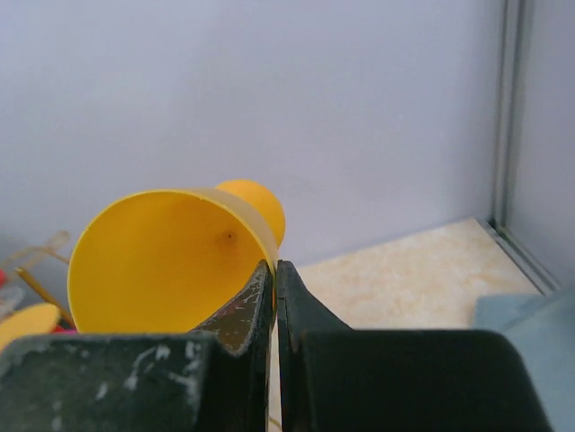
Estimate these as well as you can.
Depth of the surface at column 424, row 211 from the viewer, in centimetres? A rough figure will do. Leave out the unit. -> 75
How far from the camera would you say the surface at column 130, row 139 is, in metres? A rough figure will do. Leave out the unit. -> 0.62
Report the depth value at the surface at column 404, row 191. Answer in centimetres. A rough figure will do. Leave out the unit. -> 72
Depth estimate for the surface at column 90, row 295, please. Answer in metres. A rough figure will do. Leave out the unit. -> 0.15
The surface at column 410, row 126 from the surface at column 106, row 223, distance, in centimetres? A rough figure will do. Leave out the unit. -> 60
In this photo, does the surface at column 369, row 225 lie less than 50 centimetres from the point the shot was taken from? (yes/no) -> No
